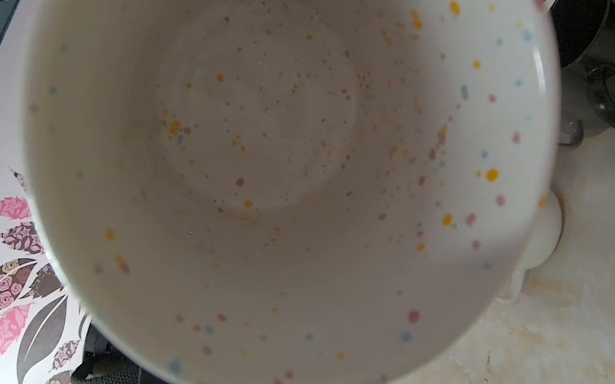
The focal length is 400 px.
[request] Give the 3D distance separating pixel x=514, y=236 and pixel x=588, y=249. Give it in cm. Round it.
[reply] Somewhere around 39 centimetres.
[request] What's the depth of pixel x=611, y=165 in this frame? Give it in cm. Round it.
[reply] Approximately 38 centimetres.
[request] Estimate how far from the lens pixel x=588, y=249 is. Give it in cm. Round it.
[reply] Somewhere near 39 centimetres.
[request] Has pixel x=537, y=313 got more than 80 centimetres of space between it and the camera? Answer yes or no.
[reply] no
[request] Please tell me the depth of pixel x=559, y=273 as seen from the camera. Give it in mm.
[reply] Maybe 425 millimetres.
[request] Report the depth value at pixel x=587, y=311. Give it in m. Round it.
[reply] Its depth is about 0.38 metres.
